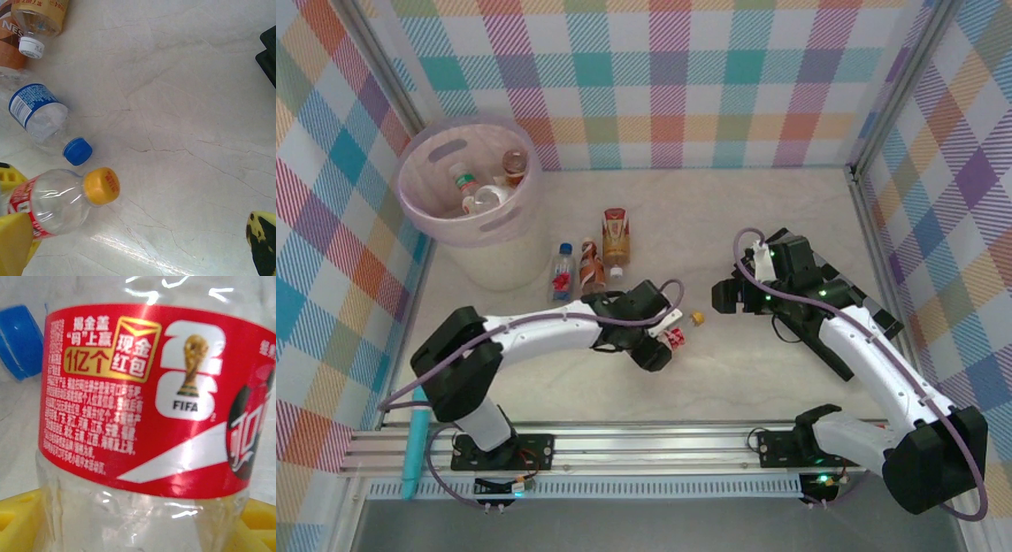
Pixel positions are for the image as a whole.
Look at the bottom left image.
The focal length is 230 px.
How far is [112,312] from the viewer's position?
0.188ft

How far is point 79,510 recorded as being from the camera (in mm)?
65

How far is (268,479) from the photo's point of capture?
0.16m

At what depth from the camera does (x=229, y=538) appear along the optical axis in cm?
6.7

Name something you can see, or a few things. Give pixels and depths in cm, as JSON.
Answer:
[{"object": "red-labelled bottle", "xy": [160, 397], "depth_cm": 5.8}]

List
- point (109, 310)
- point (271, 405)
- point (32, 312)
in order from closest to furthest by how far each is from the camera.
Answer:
point (109, 310)
point (32, 312)
point (271, 405)

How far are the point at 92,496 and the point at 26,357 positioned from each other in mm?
63

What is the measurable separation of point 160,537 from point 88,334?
0.06 metres

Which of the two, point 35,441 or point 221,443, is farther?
point 35,441

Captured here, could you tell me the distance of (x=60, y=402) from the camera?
0.07 metres

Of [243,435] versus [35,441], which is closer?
[243,435]

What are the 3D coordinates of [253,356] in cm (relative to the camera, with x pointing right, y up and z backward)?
(3.1, 1.6, -6.3)

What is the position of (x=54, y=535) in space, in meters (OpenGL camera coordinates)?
(-0.027, -0.039, -0.070)

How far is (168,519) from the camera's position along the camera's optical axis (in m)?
0.06

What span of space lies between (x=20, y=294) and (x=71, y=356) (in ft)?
0.29

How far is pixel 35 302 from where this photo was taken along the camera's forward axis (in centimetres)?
12.0

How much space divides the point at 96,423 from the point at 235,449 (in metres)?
0.04

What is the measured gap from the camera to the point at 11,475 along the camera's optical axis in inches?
4.90
